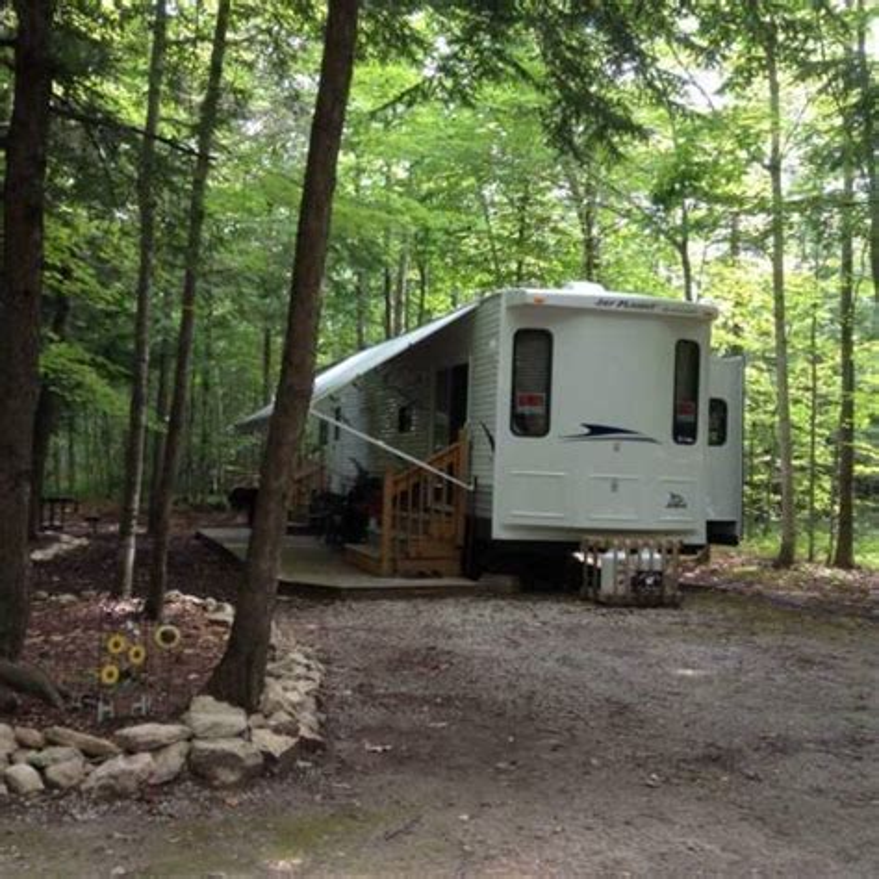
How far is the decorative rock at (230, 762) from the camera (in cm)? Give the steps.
Edge pixels: (188, 765), (264, 761)
Physical span ≈ 31.9 cm
Span in pixels = sqrt((264 - 188)^2 + (765 - 761)^2) = 76 px
Focal length ≈ 1020 px
Depth = focal length * physical span / span in pixels = 1020 * 31.9 / 76 = 428.1 cm
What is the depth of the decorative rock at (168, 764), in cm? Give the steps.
Edge pixels: (188, 742), (149, 784)
Physical span ≈ 24.0 cm
Span in pixels = sqrt((188 - 149)^2 + (784 - 742)^2) = 57 px
Depth = focal length * physical span / span in pixels = 1020 * 24.0 / 57 = 429.5 cm
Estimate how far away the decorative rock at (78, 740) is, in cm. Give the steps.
Edge pixels: (44, 731), (120, 753)
Physical span ≈ 33.4 cm
Span in pixels = sqrt((120 - 44)^2 + (753 - 731)^2) = 79 px
Depth = focal length * physical span / span in pixels = 1020 * 33.4 / 79 = 431.2 cm
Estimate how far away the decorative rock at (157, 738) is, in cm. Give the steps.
Edge pixels: (114, 742), (190, 731)
Physical span ≈ 32.6 cm
Span in pixels = sqrt((190 - 114)^2 + (742 - 731)^2) = 77 px
Depth = focal length * physical span / span in pixels = 1020 * 32.6 / 77 = 431.8 cm
